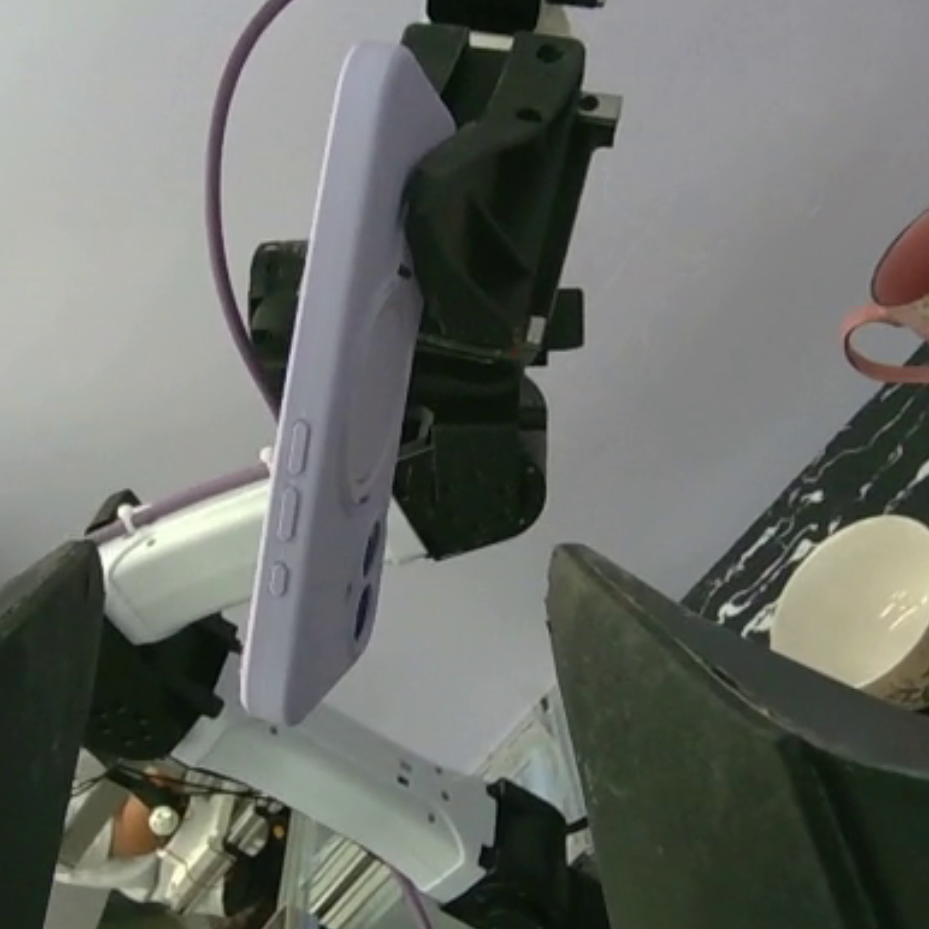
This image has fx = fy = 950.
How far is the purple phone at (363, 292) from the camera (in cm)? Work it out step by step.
Real size ≈ 14.5 cm
Endpoints: (293, 723), (403, 48)
Size in the image = sqrt((403 - 293)^2 + (723 - 48)^2) = 684 px
Depth = focal length * real size / size in the image = 950 * 14.5 / 684 = 20.1 cm
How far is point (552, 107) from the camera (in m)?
0.272
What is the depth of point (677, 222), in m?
0.744
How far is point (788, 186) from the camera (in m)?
0.727
